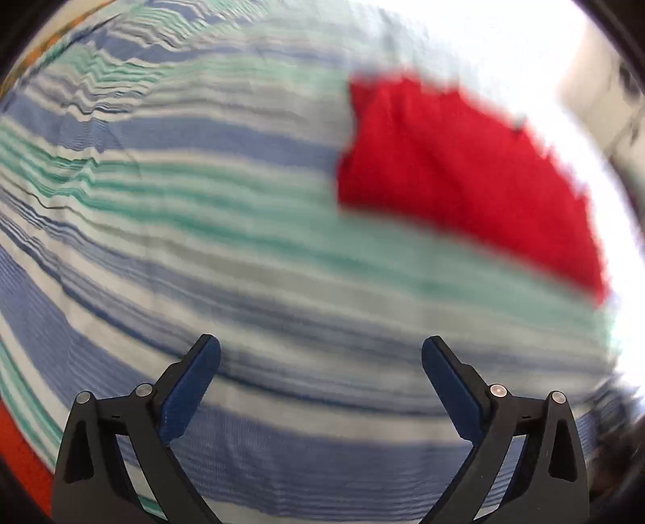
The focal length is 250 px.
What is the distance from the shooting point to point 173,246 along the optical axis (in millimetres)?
137

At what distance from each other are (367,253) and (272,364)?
0.083 metres

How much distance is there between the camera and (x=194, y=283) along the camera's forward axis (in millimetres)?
130

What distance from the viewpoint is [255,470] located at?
98mm

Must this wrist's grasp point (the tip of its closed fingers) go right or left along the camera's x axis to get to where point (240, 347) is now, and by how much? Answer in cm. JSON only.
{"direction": "left", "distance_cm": 4.0}

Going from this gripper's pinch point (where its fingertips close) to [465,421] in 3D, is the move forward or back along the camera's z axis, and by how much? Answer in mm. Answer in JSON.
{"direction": "back", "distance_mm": 69}

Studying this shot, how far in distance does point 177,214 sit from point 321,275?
10.3cm

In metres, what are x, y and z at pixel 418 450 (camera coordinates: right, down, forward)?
(0.058, 0.105, 0.108)

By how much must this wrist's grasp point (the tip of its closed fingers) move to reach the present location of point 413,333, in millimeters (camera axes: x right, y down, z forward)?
(54, 2, 1)

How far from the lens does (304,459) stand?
0.338 feet

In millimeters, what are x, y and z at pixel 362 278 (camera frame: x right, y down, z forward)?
(25, 6, 141)

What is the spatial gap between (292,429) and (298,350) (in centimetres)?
4.3

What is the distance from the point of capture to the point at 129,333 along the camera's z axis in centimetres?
11.4

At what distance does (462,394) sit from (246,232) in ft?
0.448

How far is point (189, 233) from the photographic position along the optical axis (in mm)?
141

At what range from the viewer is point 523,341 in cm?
13.0

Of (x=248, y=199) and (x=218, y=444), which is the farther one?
(x=248, y=199)

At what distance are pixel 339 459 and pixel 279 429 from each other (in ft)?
0.120

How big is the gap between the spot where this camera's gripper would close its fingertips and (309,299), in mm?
19

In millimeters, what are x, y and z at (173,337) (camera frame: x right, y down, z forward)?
(-81, 39, 119)

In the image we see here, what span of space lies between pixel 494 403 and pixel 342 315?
8.9 cm

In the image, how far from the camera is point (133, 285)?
12.5 centimetres

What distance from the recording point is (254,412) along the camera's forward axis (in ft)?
0.362
